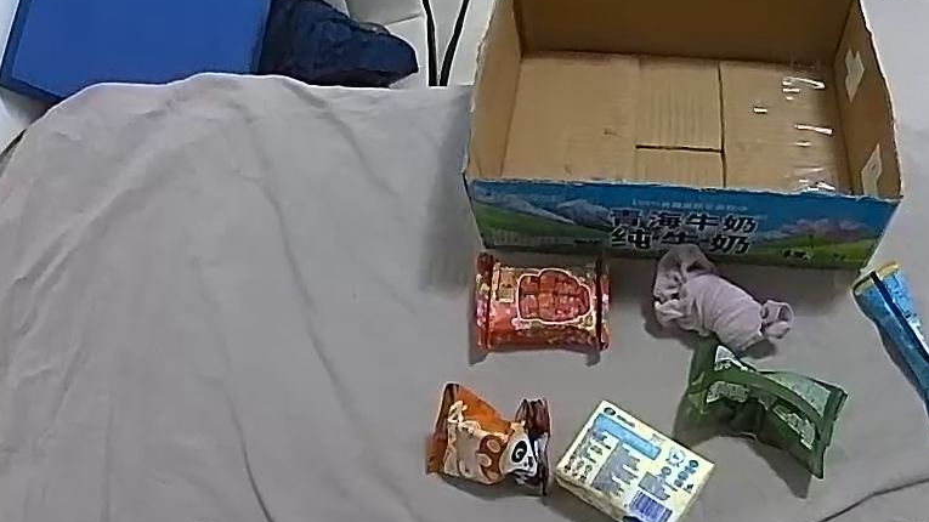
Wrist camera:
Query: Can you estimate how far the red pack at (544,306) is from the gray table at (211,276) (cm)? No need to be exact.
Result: ~32 cm
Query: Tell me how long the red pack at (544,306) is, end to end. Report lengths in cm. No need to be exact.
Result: ~11 cm
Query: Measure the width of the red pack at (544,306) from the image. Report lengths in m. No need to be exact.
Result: ~0.07 m
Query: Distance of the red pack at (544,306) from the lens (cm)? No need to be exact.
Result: ~60 cm
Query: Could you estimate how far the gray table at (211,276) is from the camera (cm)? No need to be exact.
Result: ~65 cm
